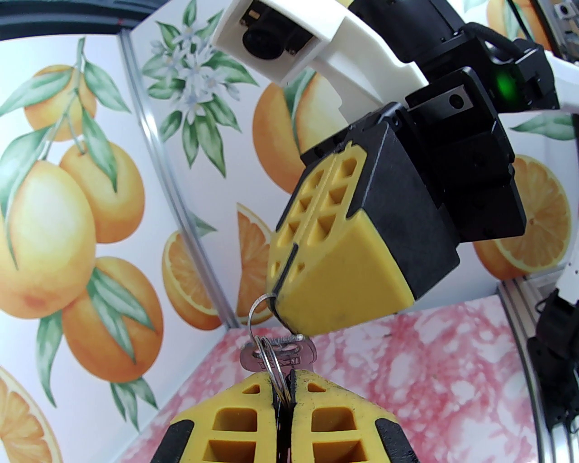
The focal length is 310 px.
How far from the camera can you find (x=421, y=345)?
0.50m

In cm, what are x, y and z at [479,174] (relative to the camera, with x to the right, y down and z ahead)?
(7.4, -2.2, 9.6)

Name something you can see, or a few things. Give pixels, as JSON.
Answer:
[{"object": "keyring", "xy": [255, 313]}, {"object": "small silvery key", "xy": [290, 355]}]

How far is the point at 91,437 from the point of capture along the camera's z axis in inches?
15.49

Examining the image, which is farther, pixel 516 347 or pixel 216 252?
pixel 216 252

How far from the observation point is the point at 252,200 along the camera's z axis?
2.325 ft

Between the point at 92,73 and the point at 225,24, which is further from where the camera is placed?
the point at 92,73

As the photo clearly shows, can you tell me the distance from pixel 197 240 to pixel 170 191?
0.15 metres

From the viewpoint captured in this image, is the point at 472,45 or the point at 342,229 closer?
the point at 342,229

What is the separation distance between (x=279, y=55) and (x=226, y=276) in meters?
0.75

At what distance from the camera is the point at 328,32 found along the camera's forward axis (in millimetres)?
92

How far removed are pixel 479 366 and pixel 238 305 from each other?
0.64 m

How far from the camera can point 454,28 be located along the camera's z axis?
0.403 feet

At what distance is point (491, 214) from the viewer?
0.10 meters

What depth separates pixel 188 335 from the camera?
2.369ft

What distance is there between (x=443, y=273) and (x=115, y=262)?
64.4cm

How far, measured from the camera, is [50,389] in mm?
363

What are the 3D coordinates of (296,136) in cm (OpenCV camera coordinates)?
(2.8, -20.0, 61.6)
